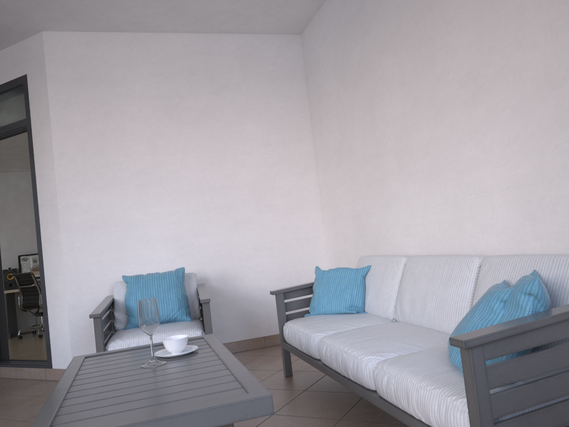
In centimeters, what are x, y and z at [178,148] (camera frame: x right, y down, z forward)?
(-94, -57, 436)

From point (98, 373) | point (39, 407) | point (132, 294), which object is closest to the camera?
point (98, 373)

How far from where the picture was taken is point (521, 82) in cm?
221

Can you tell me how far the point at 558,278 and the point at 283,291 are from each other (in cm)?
192

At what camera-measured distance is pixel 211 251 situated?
4.37m

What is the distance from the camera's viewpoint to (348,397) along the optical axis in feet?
9.29

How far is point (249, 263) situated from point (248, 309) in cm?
41

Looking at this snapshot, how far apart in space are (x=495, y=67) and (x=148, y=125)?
294 cm

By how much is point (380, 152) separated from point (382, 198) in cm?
33

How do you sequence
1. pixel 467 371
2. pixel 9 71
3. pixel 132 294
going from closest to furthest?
1. pixel 467 371
2. pixel 132 294
3. pixel 9 71

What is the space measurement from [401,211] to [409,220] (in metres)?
0.11

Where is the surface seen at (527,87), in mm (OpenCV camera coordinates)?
(1073, -559, 2181)

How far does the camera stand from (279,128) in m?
4.64

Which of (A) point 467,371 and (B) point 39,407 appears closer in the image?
(A) point 467,371

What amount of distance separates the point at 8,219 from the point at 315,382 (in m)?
7.07

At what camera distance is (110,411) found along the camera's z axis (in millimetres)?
1553

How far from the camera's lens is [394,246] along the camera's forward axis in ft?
11.2

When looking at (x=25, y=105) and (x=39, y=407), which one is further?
(x=25, y=105)

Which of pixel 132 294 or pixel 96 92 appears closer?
pixel 132 294

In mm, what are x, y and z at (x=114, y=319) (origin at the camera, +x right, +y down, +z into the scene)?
(-1321, 828, 3836)

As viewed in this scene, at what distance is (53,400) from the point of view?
174cm

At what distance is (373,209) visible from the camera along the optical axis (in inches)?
145

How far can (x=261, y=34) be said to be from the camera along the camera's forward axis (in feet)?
15.3
